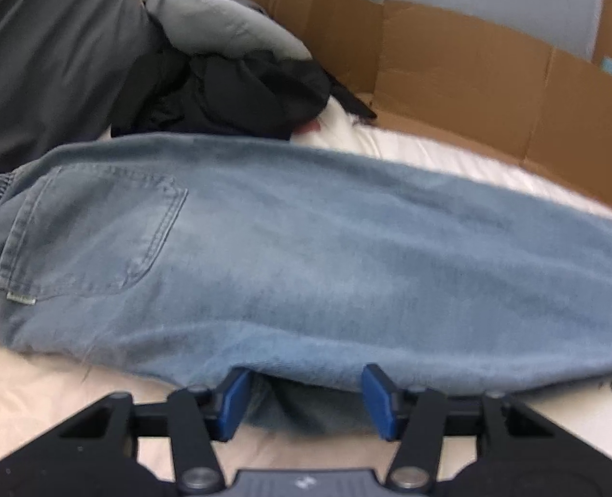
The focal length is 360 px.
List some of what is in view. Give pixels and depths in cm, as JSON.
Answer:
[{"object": "cream bedsheet", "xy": [44, 411], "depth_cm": 18.2}]

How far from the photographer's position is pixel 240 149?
0.355 m

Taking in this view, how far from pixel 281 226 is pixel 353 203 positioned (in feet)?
0.247

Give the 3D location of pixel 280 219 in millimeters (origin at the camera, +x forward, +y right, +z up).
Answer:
(317, -22, 26)

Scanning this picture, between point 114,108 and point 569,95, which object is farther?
point 569,95

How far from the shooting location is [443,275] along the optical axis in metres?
0.287

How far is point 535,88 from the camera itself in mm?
503

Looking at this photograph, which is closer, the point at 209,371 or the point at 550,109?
the point at 209,371

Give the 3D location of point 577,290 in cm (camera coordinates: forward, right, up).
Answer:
(28.8, 27.7, -3.4)

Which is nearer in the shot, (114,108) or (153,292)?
(153,292)

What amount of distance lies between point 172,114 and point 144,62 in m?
0.101

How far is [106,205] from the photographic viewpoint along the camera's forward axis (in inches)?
12.45

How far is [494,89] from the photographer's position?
54.5 cm

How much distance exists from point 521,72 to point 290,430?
658mm

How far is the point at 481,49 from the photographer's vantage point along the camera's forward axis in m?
0.514

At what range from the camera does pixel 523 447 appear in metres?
0.059

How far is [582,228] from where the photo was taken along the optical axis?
1.237ft

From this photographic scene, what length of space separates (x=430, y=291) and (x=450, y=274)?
0.029 metres
